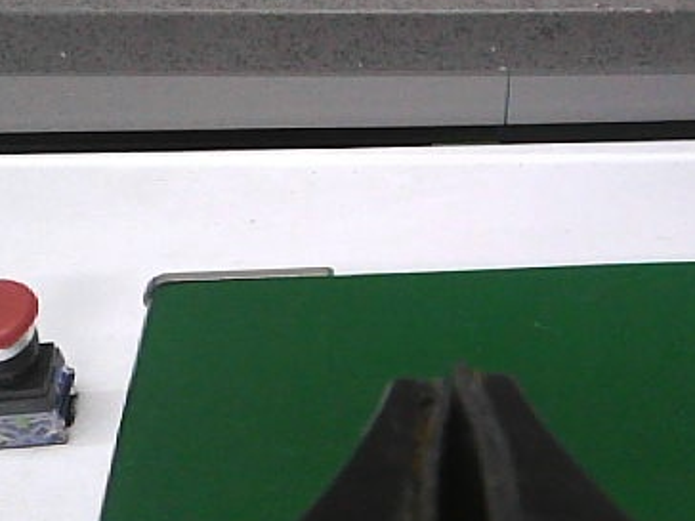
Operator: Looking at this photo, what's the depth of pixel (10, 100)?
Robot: Estimated at 58.3 centimetres.
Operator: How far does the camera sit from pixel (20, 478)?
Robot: 43.3 centimetres, roughly.
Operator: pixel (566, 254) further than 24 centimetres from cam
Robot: yes
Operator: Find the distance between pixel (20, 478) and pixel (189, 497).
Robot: Approximately 12.9 centimetres.
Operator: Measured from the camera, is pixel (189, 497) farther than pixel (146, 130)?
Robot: no
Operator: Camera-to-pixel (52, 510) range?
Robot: The camera is 42.0 centimetres from pixel (52, 510).
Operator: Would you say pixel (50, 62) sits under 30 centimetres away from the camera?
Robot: no
